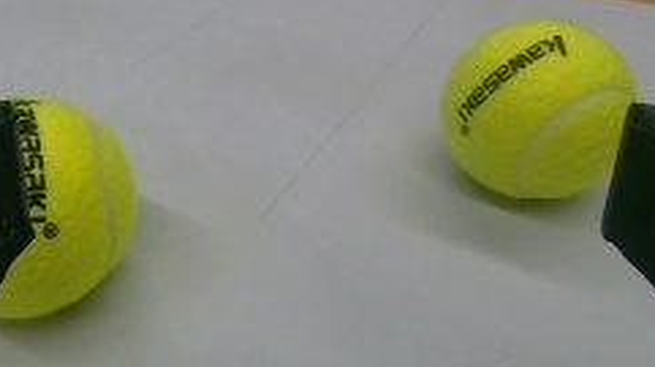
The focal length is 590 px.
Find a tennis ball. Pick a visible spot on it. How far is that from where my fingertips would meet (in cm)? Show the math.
Where the fingertips would meet: pixel (312, 140), depth ≈ 11.2 cm
Tennis ball: pixel (539, 91), depth ≈ 19.0 cm
Forward = object depth − fingertip depth = 19.0 − 11.2 = 7.8 cm
Right of the fingertips ≈ 8.0 cm
Down from the fingertips ≈ -1.1 cm
Straight-line distance = √(forward² + right² + down²) = √(7.8² + 8.0² + (-1.1)²) = 11.2 cm
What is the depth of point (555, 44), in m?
0.195
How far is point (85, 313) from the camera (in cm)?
18.7
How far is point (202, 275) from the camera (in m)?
0.198
